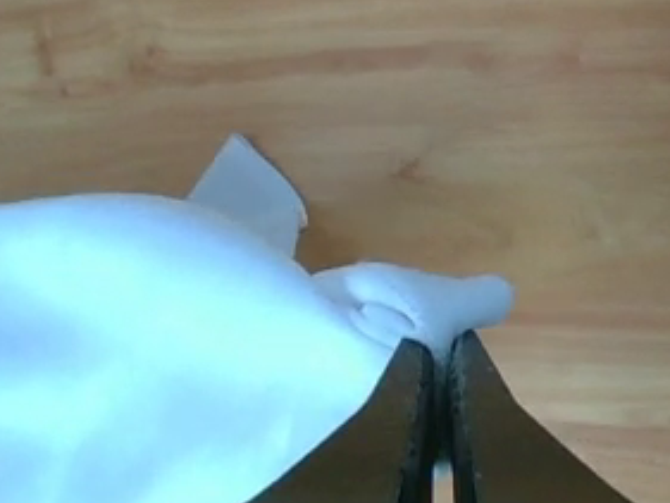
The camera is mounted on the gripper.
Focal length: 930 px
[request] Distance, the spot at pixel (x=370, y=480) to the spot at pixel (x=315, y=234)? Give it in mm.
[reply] Roughly 472 millimeters in a straight line.
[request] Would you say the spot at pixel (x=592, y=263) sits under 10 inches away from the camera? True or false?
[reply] False
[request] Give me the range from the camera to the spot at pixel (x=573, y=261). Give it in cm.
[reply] Approximately 47.5 centimeters.
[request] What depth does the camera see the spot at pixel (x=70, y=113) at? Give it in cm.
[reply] Maybe 64.1 centimeters.
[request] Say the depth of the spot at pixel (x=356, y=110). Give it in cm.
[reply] Close to 53.0 centimeters.
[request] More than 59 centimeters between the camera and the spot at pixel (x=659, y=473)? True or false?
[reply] False
